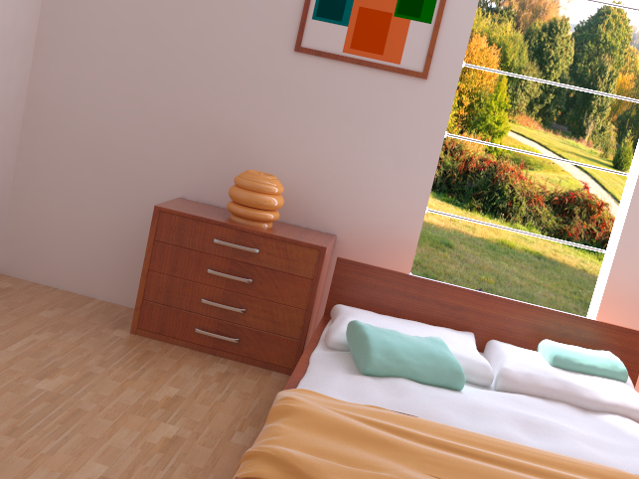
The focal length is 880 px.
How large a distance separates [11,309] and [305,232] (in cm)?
143

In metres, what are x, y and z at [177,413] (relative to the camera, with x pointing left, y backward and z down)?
(0.53, -3.28, 0.66)

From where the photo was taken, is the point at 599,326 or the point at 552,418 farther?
the point at 599,326

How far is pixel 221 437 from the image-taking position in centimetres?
316

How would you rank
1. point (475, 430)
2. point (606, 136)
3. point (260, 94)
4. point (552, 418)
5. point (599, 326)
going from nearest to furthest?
1. point (475, 430)
2. point (552, 418)
3. point (599, 326)
4. point (260, 94)
5. point (606, 136)

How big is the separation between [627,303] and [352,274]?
4.27 feet

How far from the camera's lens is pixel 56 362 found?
11.5ft

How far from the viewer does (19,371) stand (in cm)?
333

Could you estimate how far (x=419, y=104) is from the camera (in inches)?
165

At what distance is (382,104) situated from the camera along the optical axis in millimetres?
4219

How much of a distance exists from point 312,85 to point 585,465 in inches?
88.4

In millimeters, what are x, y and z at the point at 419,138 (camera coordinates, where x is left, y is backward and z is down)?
(-474, -4220, -478)

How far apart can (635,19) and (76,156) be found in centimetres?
383

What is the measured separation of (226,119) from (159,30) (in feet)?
1.79

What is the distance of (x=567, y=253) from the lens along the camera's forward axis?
20.5ft

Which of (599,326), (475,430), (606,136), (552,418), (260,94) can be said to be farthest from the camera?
(606,136)

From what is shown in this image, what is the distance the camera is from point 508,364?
3.55 metres

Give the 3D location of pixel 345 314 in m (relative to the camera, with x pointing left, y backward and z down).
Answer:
(-0.11, -3.79, 0.32)

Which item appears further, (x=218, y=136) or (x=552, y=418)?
(x=218, y=136)

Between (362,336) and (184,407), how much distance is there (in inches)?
29.0

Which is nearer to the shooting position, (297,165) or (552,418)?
(552,418)

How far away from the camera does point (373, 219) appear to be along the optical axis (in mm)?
4296

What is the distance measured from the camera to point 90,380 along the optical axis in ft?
11.2
